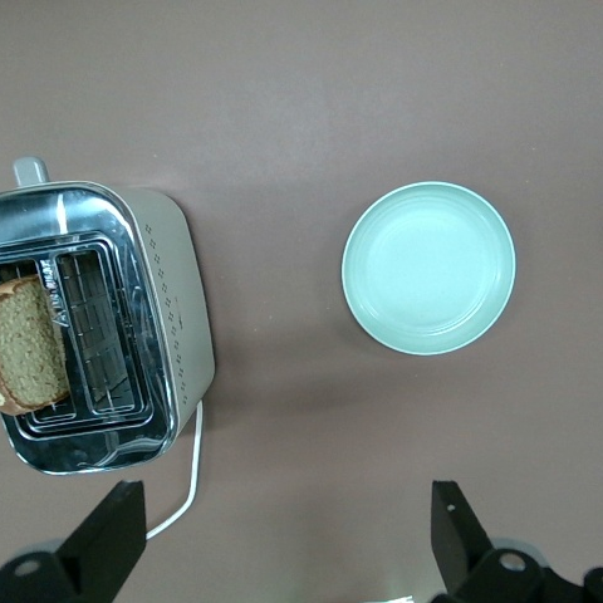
> From the camera's view, is it false that the toaster is to the left of the gripper?
no
> If I poke the blue plate at <430, 251> on its right side, will it slide toward the centre of the photo?
yes
